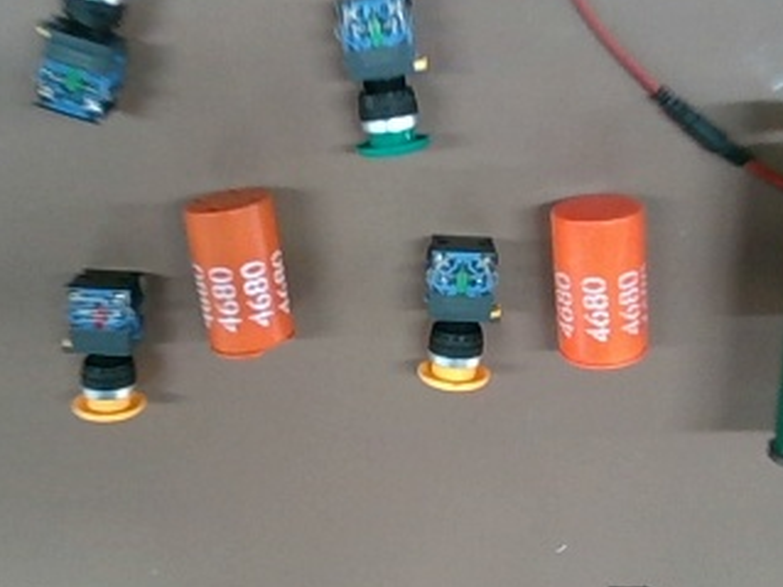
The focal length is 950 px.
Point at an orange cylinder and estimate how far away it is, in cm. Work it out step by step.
Location: (231, 229)
Endpoints: (226, 193), (253, 355)
Apparent size = √((253 − 226)² + (355 − 193)²) = 164 px
Real size ≈ 8.4 cm
Distance = focal length × real size / apparent size = 950 × 8.4 / 164 = 48.7 cm
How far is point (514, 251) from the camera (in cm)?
51.5
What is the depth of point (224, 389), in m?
0.549
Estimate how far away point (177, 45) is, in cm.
48.3
